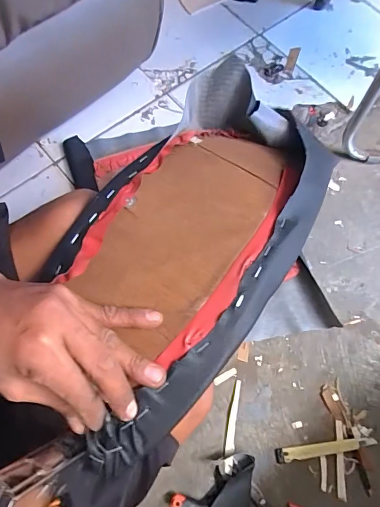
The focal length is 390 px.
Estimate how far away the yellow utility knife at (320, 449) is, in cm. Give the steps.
Edges: (275, 456), (377, 442)
Physical size across the line of sight: about 16.4 cm
Size in the image = sqrt((377 - 275)^2 + (456 - 442)^2) = 103 px
Distance from the camera = focal length * physical size / size in the image = 390 * 16.4 / 103 = 62.1 cm
